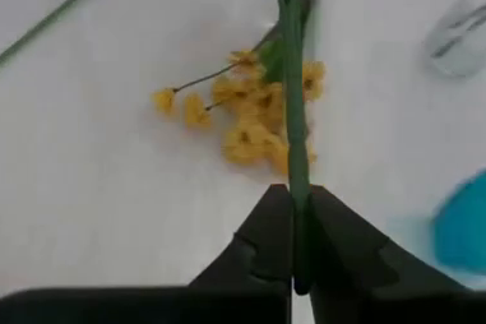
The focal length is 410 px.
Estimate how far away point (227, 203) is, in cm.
32.4
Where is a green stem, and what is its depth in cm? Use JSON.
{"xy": [52, 17], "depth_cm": 36.7}
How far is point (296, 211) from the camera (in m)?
0.089
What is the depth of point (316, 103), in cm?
37.3
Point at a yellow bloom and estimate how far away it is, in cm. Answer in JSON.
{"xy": [198, 115], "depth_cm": 32.6}
